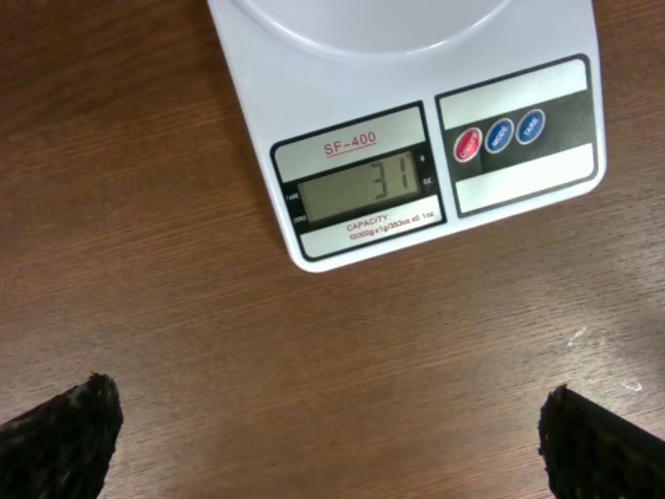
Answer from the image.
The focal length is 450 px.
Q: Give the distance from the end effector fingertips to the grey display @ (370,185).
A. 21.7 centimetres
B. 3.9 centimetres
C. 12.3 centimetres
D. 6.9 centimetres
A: C
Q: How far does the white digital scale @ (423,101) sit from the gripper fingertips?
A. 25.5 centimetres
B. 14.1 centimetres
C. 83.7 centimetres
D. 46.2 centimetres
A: B
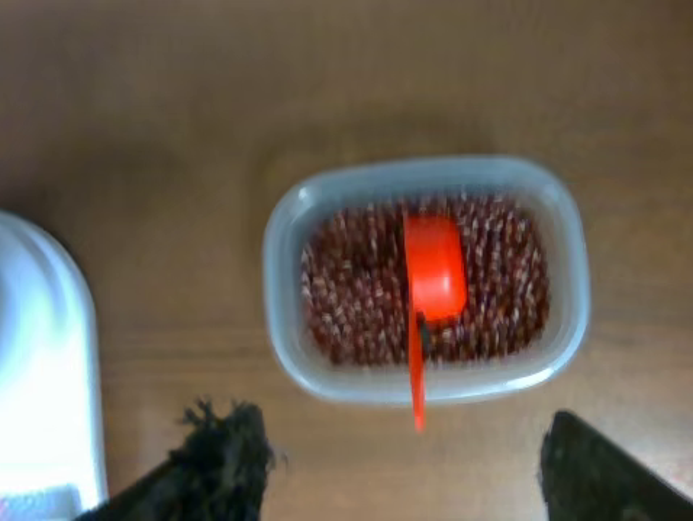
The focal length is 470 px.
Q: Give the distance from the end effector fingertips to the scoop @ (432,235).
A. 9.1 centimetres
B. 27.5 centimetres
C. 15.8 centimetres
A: C
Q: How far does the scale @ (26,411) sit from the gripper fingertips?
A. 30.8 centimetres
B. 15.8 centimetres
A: A
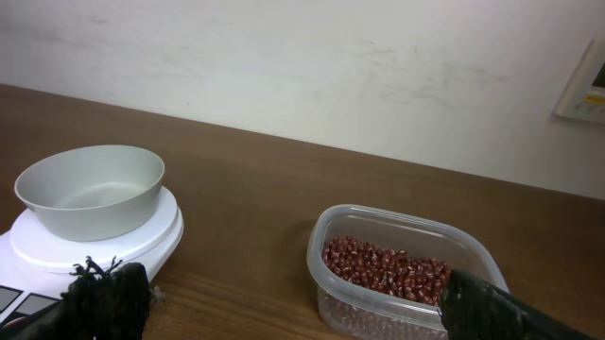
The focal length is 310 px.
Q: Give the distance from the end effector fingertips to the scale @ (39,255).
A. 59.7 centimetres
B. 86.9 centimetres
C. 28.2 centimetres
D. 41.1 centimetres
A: C
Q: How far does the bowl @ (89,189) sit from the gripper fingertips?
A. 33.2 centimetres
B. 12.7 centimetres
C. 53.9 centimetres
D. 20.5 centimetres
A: A
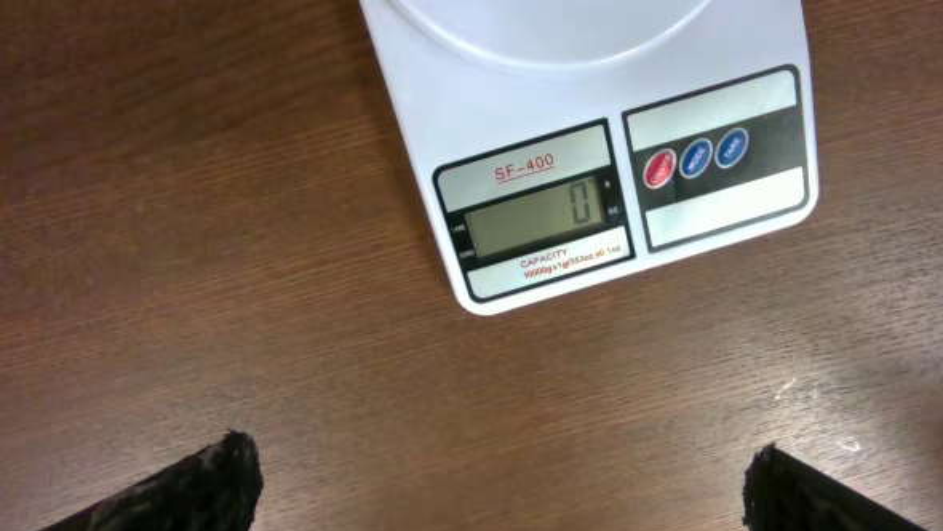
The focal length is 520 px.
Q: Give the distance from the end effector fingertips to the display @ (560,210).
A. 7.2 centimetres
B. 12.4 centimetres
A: B
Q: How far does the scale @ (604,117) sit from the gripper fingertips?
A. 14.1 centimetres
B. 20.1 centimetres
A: A
